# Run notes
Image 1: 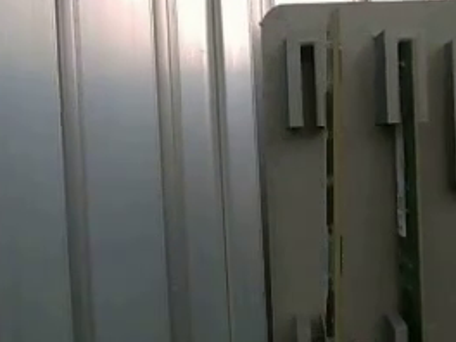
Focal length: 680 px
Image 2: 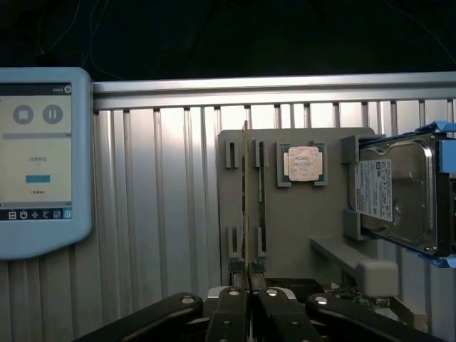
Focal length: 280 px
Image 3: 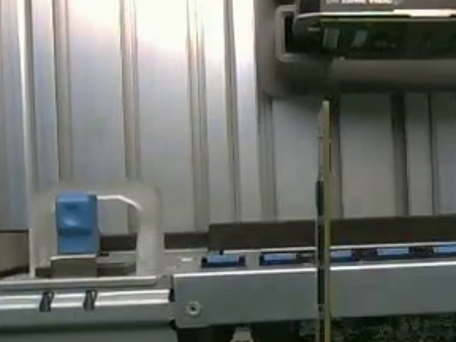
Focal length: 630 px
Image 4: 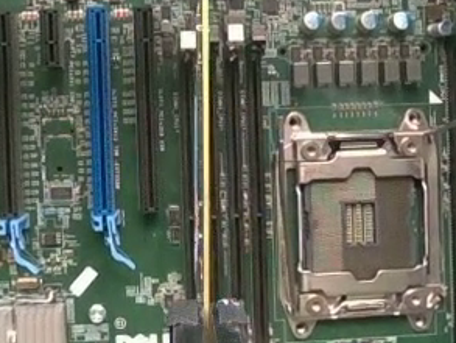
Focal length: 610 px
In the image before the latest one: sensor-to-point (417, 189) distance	36 cm.
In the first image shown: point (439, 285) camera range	27 cm.
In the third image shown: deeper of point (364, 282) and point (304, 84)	Point (304, 84).
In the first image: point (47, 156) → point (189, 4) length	9 cm.
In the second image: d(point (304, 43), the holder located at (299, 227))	106 cm.
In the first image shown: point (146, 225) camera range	28 cm.
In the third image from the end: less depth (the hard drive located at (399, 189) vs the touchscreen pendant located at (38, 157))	The hard drive.
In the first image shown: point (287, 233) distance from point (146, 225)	6 cm.
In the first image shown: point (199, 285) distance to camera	28 cm.
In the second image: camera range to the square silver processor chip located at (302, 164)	35 cm.
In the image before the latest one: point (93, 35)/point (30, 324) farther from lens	Point (93, 35).
